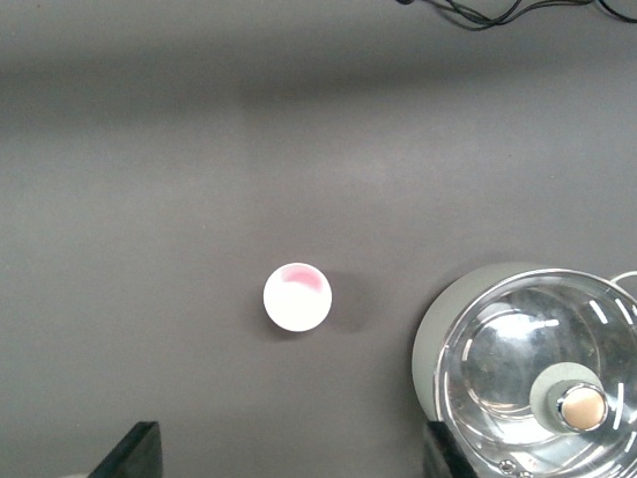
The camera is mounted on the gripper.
teleop here, will the round knob located at 583,404 fit between the pads at 0.03 metres open? (Y/N)

N

